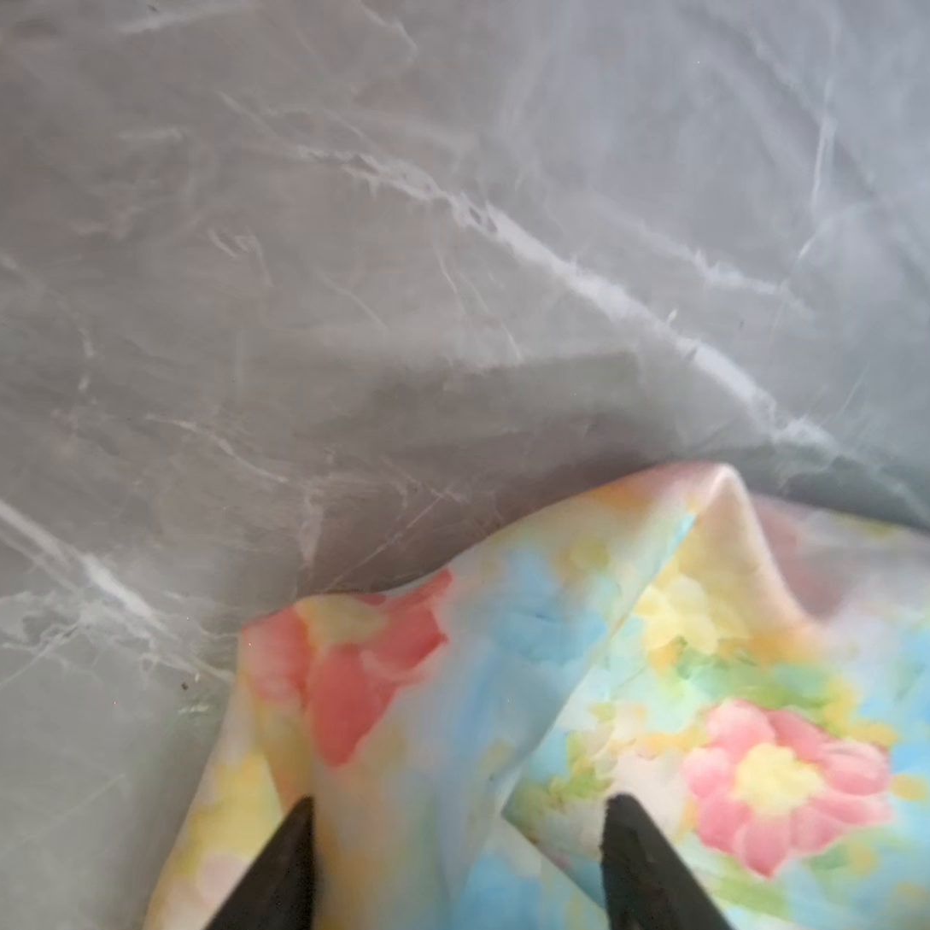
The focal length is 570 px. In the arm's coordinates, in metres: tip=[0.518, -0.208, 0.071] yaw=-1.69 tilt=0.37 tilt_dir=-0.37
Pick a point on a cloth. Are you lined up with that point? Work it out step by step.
Cloth: pixel (821, 677)
Where the gripper would land: (442, 695)
Gap right in the picture ≈ 0.080 m
Gap up in the picture ≈ 0.012 m
Picture right, in the arm's axes = (cos(yaw), sin(yaw)) = (cos(-1.69), sin(-1.69)) = (-0.119, -0.993)
Picture up, in the arm's axes = (-sin(yaw), cos(yaw)) = (0.993, -0.119)
Move = gap right × picture right + gap up × picture up = 0.080 × (-0.119, -0.993) + 0.012 × (0.993, -0.119) = (0.002, -0.081) m
New position = tip + move = (0.518, -0.208) + (0.002, -0.081) = (0.520, -0.289) m
Distance to move = √(0.002² + (-0.081)²) = 0.081 m
Lined up (within 0.02 m)? 0.081 ≥ 0.02, so no
